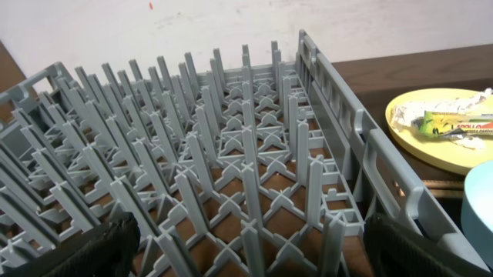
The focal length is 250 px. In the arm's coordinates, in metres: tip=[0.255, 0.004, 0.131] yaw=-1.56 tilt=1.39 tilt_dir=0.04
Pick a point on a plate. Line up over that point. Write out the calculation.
Plate: at (446, 146)
Spot straight below the gripper: below the image
Gap right in the image: about 0.233 m
Gap up in the image: about 0.189 m
Image right, in the arm's axes = (cos(yaw), sin(yaw)) = (cos(-1.56), sin(-1.56)) = (0.011, -1.000)
Image up, in the arm's axes = (-sin(yaw), cos(yaw)) = (1.000, 0.011)
Move = gap right * image right + gap up * image up = 0.233 * (0.011, -1.000) + 0.189 * (1.000, 0.011) = (0.192, -0.231) m
Target = tip + move = (0.255, 0.004) + (0.192, -0.231) = (0.447, -0.227) m
Length of the move = sqrt(0.192^2 + (-0.231)^2) = 0.300 m
Already lined up (within 0.02 m)? 0.300 >= 0.02, so no
